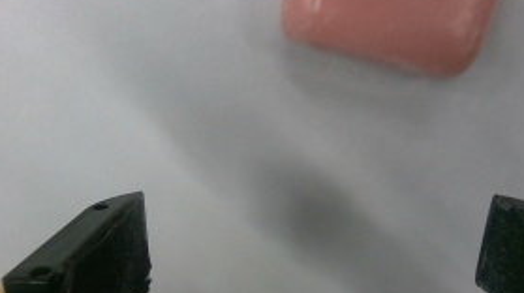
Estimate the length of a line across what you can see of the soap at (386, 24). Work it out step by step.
True span ≈ 5.2 cm
Edge pixels: (282, 24), (489, 24)
Apparent span = 489 − 282 = 207 px
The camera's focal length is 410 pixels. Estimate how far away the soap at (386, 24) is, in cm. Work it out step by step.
Depth = focal length × true span / apparent span = 410 × 5.2 / 207 = 10.3 cm
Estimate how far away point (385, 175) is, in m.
0.142
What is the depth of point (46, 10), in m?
0.130
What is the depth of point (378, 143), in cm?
13.9
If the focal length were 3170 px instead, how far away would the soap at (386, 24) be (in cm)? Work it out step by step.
Depth = focal length × true span / apparent span = 3170 × 5.2 / 207 = 79.6 cm
